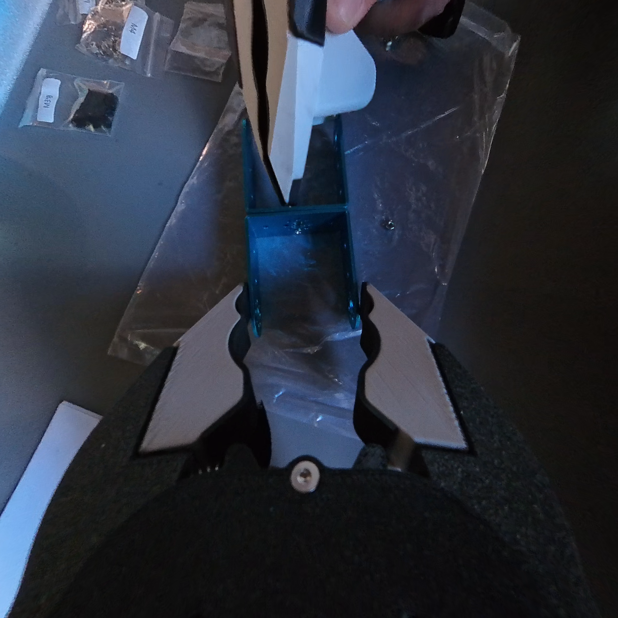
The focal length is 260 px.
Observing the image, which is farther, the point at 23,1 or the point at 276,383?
the point at 23,1

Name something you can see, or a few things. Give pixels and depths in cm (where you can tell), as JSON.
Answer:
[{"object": "white sheet", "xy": [40, 468], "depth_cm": 14.0}, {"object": "clear plastic bag", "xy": [418, 167]}, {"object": "loose screw", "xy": [389, 224], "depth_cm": 16.5}, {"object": "blue H-shaped metal bracket", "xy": [297, 227], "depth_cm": 15.3}]

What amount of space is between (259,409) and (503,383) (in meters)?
0.14

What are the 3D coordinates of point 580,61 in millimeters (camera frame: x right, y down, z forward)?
(193, -176, 184)

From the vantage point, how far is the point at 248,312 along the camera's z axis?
0.431 ft

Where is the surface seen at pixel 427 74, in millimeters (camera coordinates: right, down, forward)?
(82, -163, 180)

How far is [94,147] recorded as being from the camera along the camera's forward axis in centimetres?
16.7

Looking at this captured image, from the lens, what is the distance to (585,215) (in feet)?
0.55

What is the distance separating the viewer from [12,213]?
6.29 inches

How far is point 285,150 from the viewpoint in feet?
0.41

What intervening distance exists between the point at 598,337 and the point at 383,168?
0.552 feet

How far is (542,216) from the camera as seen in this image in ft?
0.55

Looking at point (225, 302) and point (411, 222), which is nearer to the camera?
point (225, 302)

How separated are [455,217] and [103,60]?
25.8 cm

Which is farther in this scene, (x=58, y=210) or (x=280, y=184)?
(x=58, y=210)

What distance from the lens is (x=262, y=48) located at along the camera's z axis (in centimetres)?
12.5

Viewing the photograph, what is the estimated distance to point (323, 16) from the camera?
9.9cm

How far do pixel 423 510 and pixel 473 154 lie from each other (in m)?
0.21
